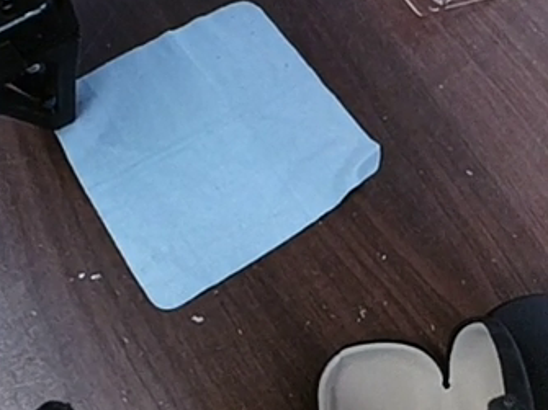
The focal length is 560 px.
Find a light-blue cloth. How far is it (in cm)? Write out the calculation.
Location: (210, 146)
Edge pixels: (98, 212), (317, 79)
Apparent size = √((317 - 98)² + (212 - 79)²) = 256 px
Real size ≈ 13.6 cm
Depth = focal length × real size / apparent size = 560 × 13.6 / 256 = 29.8 cm
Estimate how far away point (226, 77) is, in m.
0.299
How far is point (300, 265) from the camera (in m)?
0.256
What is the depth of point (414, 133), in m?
0.297
